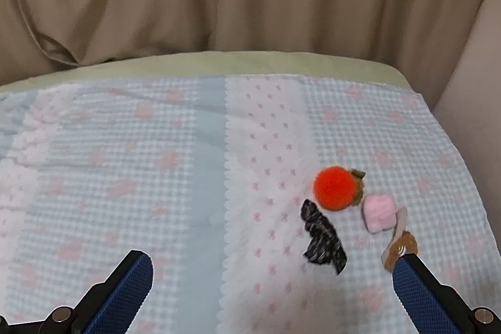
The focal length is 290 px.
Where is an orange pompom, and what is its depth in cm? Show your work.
Location: (337, 187)
Endpoints: (336, 210), (340, 166)
Size in the image = √((340 - 336)² + (210 - 166)²) = 44 px
Actual size ≈ 7.6 cm
Depth = focal length × actual size / size in the image = 290 × 7.6 / 44 = 50.1 cm
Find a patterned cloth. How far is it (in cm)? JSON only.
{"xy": [197, 172], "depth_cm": 54.0}
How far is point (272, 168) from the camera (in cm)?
56.4
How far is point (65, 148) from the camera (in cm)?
53.7
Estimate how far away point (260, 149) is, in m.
0.59
